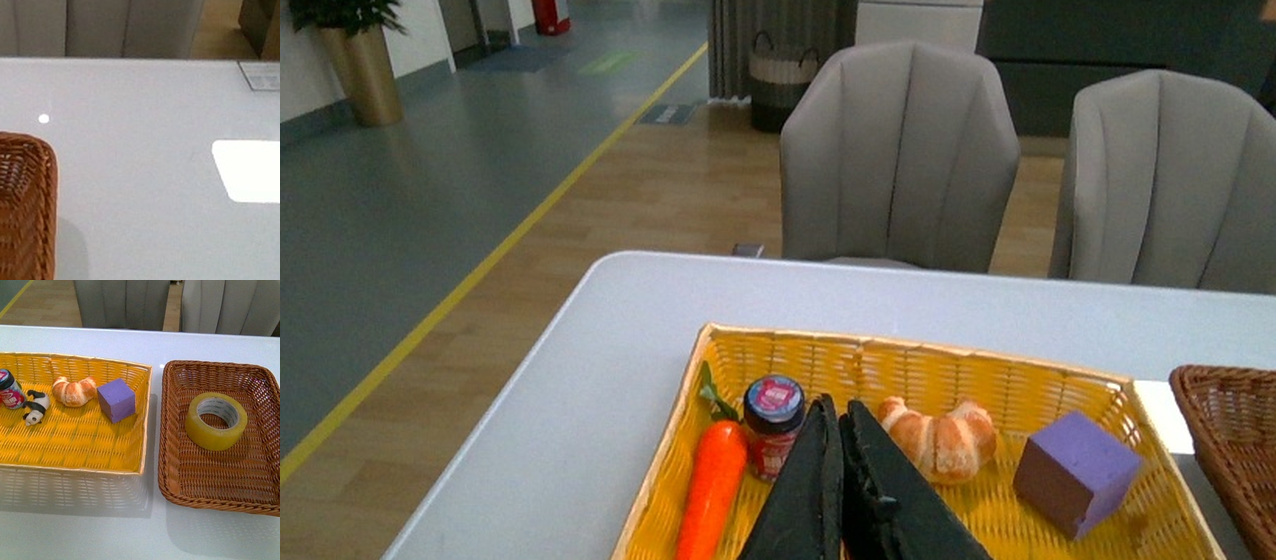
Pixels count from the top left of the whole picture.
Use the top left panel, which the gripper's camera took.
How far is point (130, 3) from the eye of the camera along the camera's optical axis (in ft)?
3.435

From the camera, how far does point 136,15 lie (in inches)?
41.37

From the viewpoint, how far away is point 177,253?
0.561m

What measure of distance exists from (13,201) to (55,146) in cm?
13.0

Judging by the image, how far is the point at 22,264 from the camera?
18.66 inches

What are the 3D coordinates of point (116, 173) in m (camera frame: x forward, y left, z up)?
(0.635, 0.027, -0.036)

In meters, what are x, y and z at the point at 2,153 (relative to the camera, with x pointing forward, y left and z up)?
(0.516, 0.125, -0.013)

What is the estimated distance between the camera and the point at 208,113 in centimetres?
76.7

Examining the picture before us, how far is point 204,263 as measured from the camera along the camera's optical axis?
0.560 meters

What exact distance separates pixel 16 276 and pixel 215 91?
0.435m

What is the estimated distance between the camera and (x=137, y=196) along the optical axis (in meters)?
0.611

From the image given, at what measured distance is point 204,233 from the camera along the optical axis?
59.0 cm
